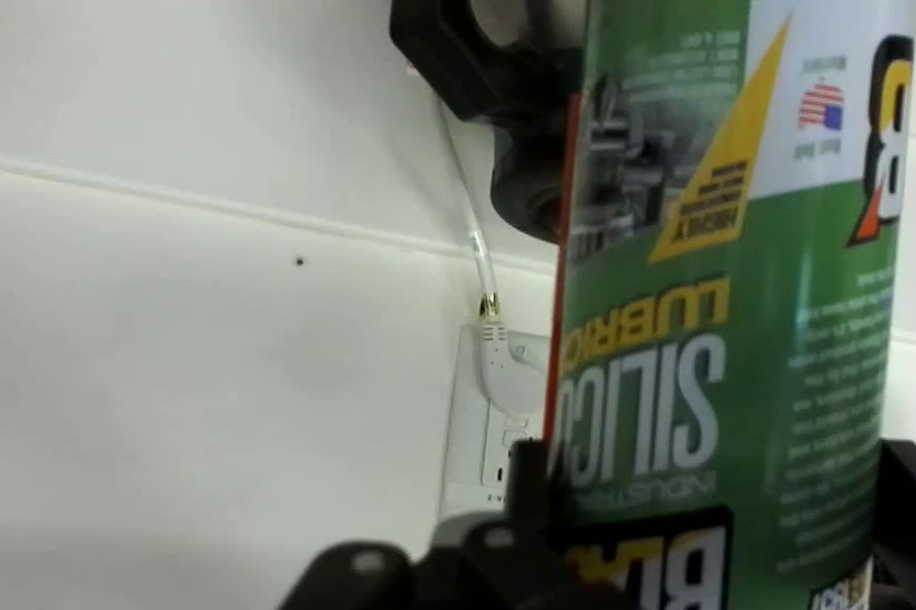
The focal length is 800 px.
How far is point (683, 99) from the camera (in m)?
0.129
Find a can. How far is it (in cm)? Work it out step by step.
Position in the image: (730, 327)
Endpoints: (557, 303), (890, 332)
Span in the image = √((890 − 557)² + (332 − 303)²) = 334 px
Physical span ≈ 5.8 cm
Depth = focal length × physical span / span in the image = 800 × 5.8 / 334 = 13.9 cm
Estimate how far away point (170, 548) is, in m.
0.399
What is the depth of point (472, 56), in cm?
27.7
